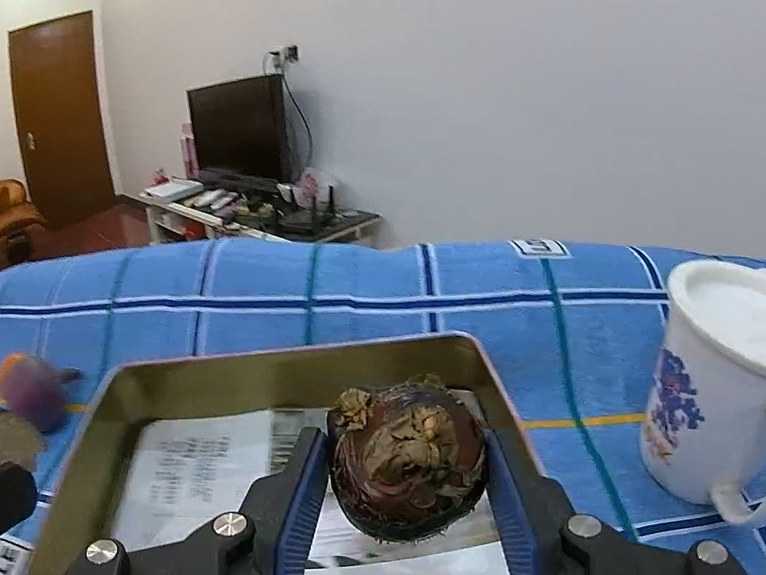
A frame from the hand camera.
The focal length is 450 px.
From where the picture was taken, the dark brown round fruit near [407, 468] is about 10.1 cm away.
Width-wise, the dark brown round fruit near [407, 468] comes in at 4.0 cm.
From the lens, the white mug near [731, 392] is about 14.1 cm away.
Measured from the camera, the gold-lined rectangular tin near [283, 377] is 23.1 cm away.
